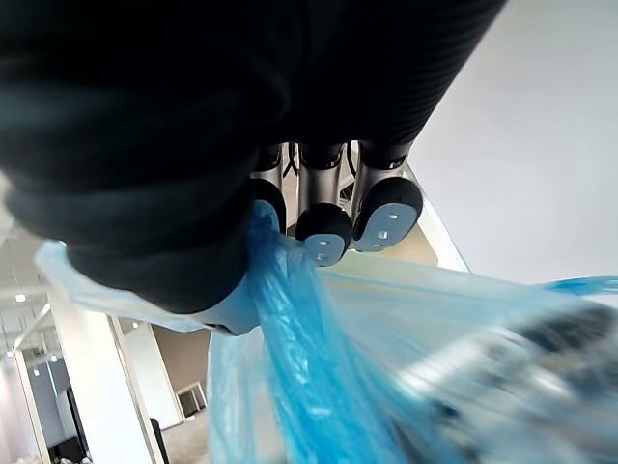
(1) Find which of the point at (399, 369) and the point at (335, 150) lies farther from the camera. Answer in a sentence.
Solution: Depth comparison of the point at (399, 369) and the point at (335, 150): the farther is the point at (399, 369).
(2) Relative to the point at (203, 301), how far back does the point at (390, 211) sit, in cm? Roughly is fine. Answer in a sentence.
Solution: Compared with the point at (203, 301), the point at (390, 211) is farther from the lens by 3 cm.
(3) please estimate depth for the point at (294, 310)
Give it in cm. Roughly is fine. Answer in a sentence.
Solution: From where the picture was taken, the point at (294, 310) is about 9 cm away.
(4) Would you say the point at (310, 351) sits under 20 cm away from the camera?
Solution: yes
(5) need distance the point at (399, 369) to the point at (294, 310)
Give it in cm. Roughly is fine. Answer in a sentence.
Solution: Measured in 3D, the distance from the point at (399, 369) to the point at (294, 310) is 9 cm.
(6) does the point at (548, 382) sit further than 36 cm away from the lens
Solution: no
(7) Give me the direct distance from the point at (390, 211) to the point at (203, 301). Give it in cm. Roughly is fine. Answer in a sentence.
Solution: The distance of the point at (390, 211) from the point at (203, 301) is about 7 cm.
